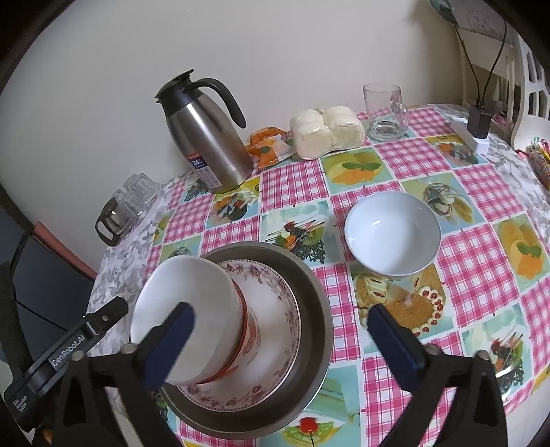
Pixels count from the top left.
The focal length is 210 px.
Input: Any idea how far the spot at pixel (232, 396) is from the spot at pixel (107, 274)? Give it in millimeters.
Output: 575 millimeters
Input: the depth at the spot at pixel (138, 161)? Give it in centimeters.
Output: 57.4 centimeters
